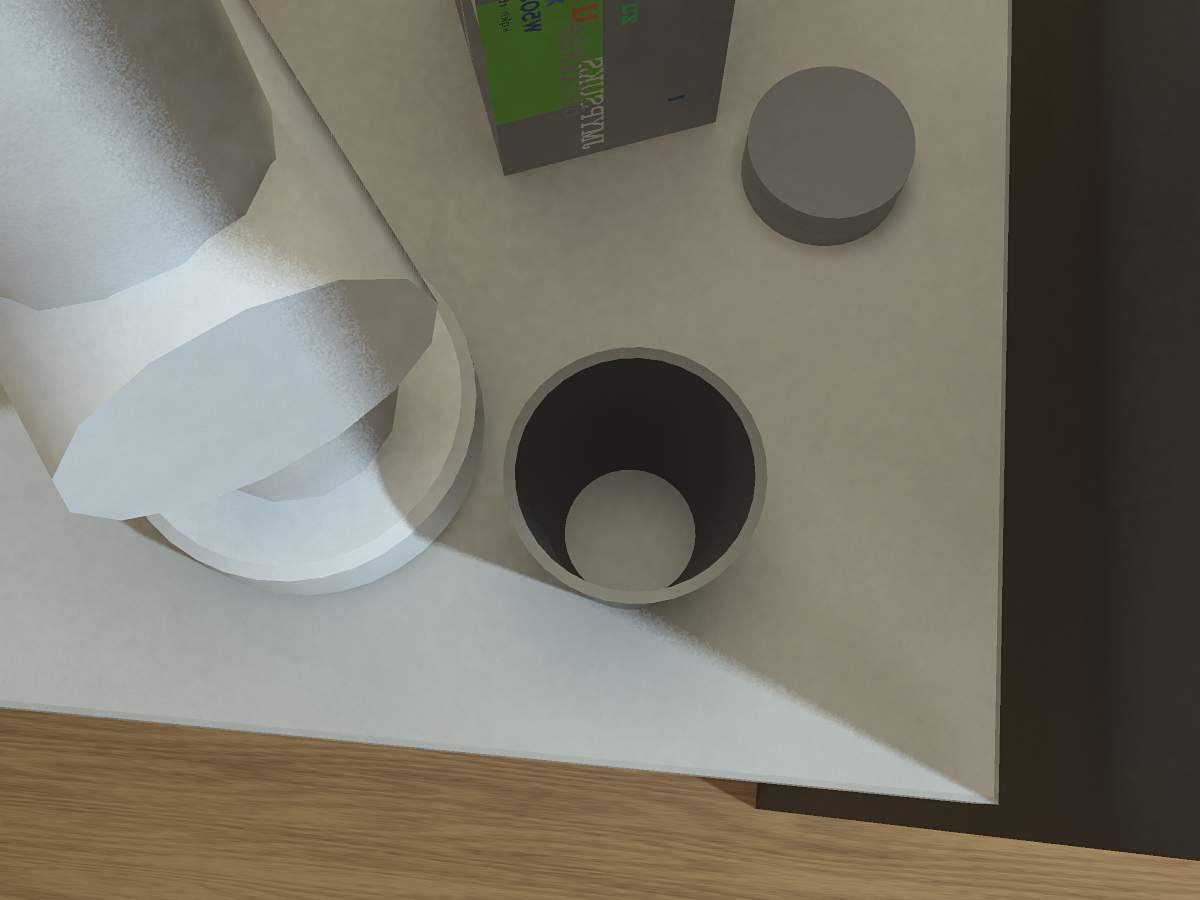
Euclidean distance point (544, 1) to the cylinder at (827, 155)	114 millimetres
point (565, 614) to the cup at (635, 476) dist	49 millimetres
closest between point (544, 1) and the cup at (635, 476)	Point (544, 1)
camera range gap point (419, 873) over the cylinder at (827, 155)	801 millimetres
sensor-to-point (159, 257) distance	221 millimetres
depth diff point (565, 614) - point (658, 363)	66 millimetres
